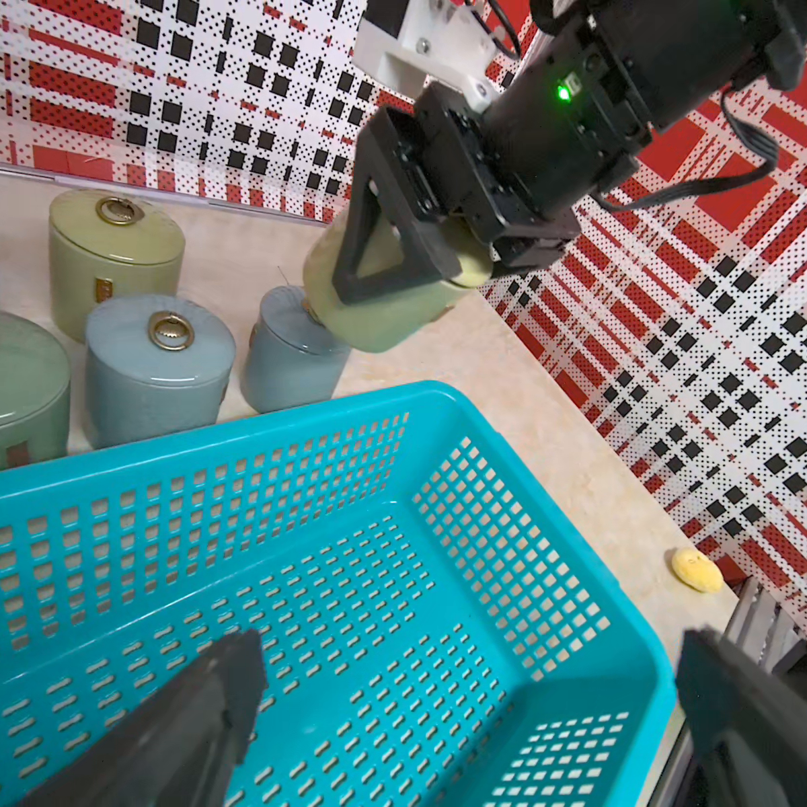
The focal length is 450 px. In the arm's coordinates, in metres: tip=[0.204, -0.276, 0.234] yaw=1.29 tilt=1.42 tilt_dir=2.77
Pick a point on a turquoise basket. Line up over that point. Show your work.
Turquoise basket: pixel (356, 525)
Going straight down, the gripper lands: below the picture
Gap right in the picture ≈ 0.022 m
Gap up in the picture ≈ 0.191 m
Picture right, in the arm's axes = (cos(yaw), sin(yaw)) = (cos(1.29), sin(1.29)) = (0.277, 0.961)
Picture up, in the arm's axes = (-sin(yaw), cos(yaw)) = (-0.961, 0.277)
Move = gap right · picture right + gap up · picture up = 0.022 · (0.277, 0.961) + 0.191 · (-0.961, 0.277) = (-0.177, 0.074) m
Target = tip + move = (0.204, -0.276) + (-0.177, 0.074) = (0.027, -0.202) m
Distance to move = √((-0.177)² + 0.074²) = 0.192 m
Lined up to begin with (within 0.02 m)? 0.192 ≥ 0.02, so no
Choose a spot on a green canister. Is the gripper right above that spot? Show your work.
Green canister: pixel (113, 237)
Going straight down, the gripper lands: below the picture
Gap right in the picture ≈ -0.210 m
Gap up in the picture ≈ 0.274 m
Picture right, in the arm's axes = (cos(yaw), sin(yaw)) = (cos(1.29), sin(1.29)) = (0.277, 0.961)
Picture up, in the arm's axes = (-sin(yaw), cos(yaw)) = (-0.961, 0.277)
Move = gap right · picture right + gap up · picture up = -0.210 · (0.277, 0.961) + 0.274 · (-0.961, 0.277) = (-0.321, -0.126) m
Target = tip + move = (0.204, -0.276) + (-0.321, -0.126) = (-0.117, -0.402) m
Distance to move = √((-0.321)² + (-0.126)²) = 0.345 m
Lined up (within 0.02 m)? 0.345 ≥ 0.02, so no
